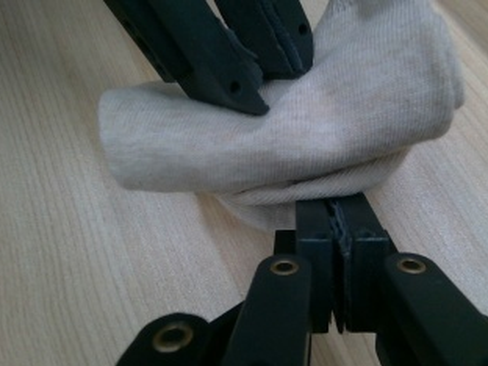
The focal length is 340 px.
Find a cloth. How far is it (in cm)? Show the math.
Pixel: (376, 97)
Endpoints: (128, 188), (454, 56)
Apparent size = √((454 − 128)² + (188 − 56)²) = 352 px
Physical size ≈ 7.9 cm
Depth = focal length × physical size ÷ apparent size = 340 × 7.9 ÷ 352 = 7.6 cm
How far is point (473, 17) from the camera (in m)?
0.138
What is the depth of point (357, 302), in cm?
6.8
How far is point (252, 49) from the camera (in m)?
0.091
